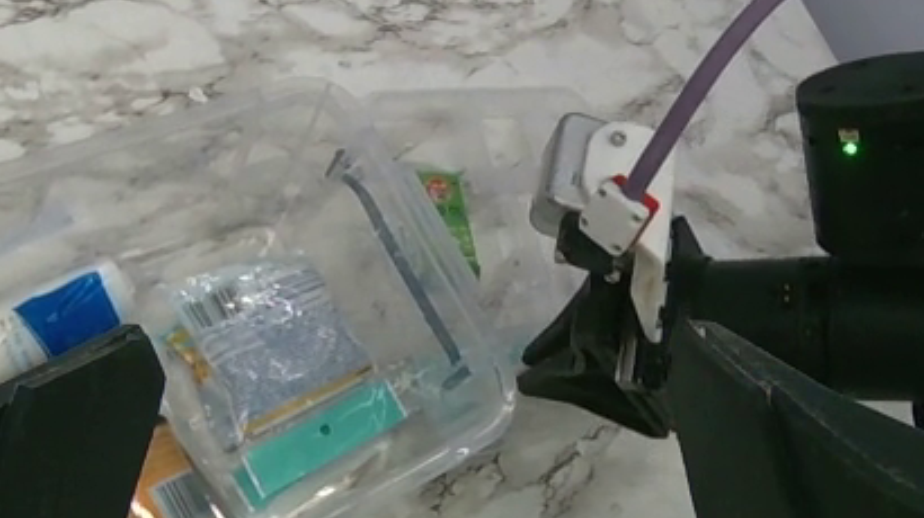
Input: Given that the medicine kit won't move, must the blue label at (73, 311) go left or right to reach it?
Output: Right.
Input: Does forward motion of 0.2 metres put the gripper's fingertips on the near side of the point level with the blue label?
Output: No.
